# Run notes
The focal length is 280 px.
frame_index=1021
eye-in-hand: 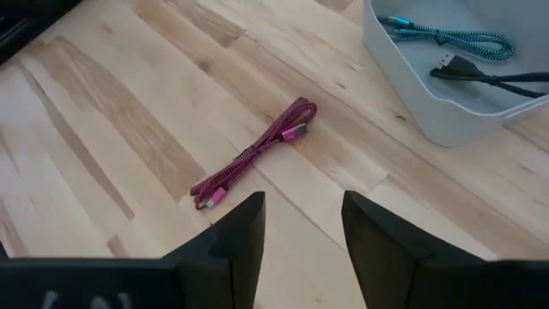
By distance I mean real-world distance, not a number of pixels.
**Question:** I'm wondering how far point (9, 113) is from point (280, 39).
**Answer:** 41.4 centimeters

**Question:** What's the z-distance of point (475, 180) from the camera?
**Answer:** 26.9 centimeters

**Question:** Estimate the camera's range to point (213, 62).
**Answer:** 37.4 centimeters

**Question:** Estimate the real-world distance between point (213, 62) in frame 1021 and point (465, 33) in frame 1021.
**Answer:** 31.0 centimeters

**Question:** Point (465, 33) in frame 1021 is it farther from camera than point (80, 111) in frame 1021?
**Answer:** no

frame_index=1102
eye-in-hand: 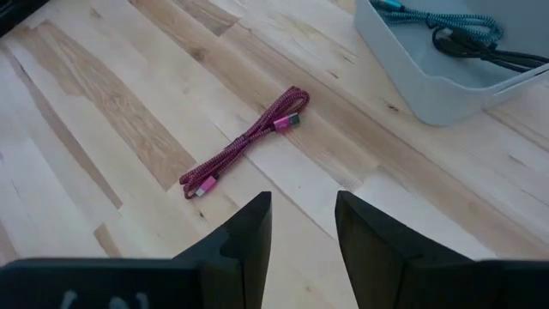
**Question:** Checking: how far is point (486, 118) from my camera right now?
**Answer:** 28.4 centimeters

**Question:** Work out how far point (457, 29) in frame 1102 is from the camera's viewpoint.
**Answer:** 30.6 centimeters

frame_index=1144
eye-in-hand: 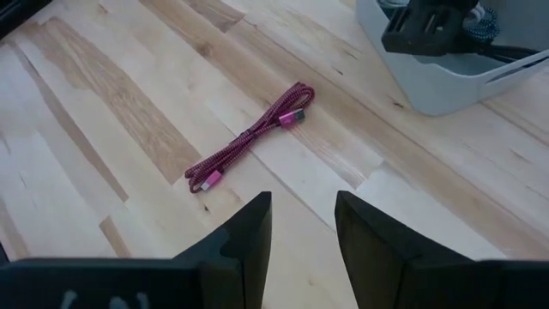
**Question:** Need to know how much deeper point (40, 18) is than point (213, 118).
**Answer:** 11.1 centimeters

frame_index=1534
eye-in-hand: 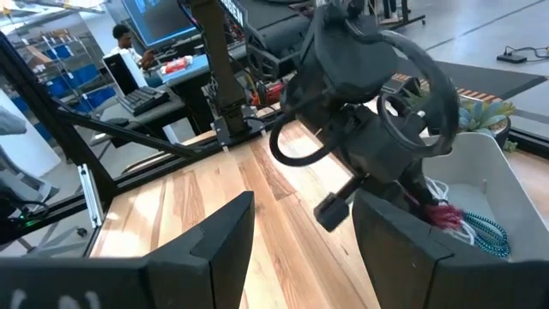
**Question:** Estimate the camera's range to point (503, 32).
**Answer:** 301.4 centimeters

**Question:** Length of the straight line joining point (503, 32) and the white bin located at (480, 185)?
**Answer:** 370.6 centimeters

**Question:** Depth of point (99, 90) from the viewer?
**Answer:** 513.9 centimeters

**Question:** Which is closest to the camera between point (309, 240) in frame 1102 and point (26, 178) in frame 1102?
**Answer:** point (309, 240) in frame 1102

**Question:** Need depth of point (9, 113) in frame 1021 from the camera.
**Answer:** 40.6 centimeters

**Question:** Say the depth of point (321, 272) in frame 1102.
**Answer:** 25.6 centimeters

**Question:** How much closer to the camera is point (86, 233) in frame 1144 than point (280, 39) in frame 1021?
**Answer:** 6.3 centimeters

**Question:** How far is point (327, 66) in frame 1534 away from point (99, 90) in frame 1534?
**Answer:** 608.4 centimeters

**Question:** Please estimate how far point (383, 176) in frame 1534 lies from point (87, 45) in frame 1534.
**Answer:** 593.5 centimeters

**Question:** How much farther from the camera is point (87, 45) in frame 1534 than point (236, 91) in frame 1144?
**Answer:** 437.8 centimeters

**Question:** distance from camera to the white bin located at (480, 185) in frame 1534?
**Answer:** 37.5 centimeters

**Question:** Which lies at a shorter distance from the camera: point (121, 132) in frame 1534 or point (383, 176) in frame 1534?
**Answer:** point (383, 176) in frame 1534

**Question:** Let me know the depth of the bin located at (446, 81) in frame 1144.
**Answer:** 24.2 centimeters

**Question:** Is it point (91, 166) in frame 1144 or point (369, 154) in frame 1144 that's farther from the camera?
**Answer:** point (91, 166) in frame 1144

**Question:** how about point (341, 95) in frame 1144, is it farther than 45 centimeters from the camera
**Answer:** no

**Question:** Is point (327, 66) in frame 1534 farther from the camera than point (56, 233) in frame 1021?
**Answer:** no

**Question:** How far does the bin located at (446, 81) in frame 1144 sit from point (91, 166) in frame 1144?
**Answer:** 39.5 centimeters

